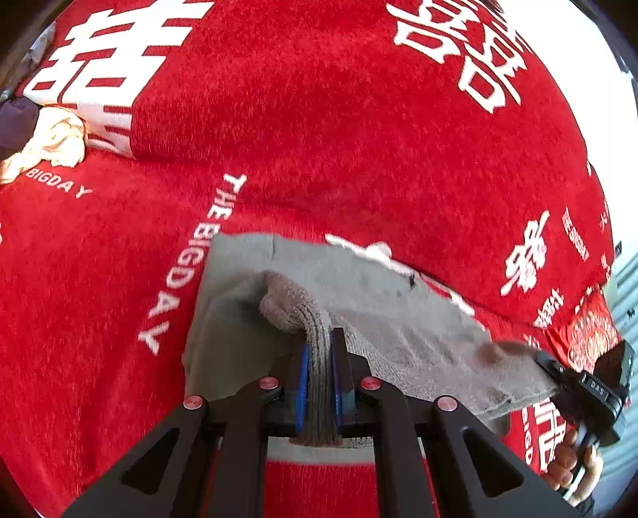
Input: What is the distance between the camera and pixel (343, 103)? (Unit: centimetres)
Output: 23.7 cm
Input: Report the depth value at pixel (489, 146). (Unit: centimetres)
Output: 27.6 cm
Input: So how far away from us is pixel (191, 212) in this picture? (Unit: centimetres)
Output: 31.0 cm
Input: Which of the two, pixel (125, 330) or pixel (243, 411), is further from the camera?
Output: Pixel (125, 330)
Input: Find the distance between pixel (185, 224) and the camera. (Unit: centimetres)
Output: 29.3 cm
